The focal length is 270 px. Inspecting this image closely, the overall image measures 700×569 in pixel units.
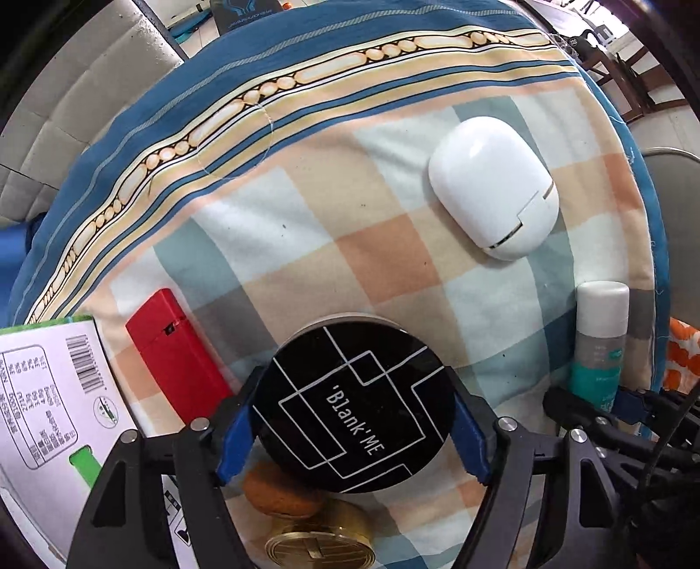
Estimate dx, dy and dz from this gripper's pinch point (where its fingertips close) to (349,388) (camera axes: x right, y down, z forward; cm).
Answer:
(-0.1, -0.5, -4.4)

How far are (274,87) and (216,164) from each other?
0.039 m

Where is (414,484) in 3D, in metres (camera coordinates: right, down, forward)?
(0.032, 0.095, 0.111)

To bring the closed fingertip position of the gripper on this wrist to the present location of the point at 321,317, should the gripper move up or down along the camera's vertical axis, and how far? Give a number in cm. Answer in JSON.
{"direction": "up", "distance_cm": 2.8}

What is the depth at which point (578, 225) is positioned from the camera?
0.084 m

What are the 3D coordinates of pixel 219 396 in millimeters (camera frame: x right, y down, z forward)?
(-58, 43, 102)

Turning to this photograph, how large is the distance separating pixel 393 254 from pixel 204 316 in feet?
0.263

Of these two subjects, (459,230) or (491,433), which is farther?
(459,230)

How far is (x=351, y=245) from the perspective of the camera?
0.093 metres

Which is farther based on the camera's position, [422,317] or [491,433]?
[422,317]

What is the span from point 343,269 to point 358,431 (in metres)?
0.058

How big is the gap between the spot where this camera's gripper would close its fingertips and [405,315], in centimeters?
4.7

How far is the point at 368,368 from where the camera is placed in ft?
0.283

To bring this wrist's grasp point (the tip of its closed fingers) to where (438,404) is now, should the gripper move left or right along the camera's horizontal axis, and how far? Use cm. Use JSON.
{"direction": "right", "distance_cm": 3.1}

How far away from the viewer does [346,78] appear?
78 millimetres

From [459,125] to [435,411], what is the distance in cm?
10.5

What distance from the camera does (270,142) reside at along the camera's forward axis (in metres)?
0.085

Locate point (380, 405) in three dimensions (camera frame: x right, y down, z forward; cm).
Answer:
(1.0, 3.7, 8.7)

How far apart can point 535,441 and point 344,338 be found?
2.87 inches

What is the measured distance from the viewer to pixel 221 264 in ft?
0.313

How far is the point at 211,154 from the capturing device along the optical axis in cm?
8.5

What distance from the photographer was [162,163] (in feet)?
0.278

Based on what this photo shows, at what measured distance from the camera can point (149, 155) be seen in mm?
83

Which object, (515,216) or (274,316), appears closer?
(515,216)

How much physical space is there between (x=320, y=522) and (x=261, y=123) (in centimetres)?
18.0
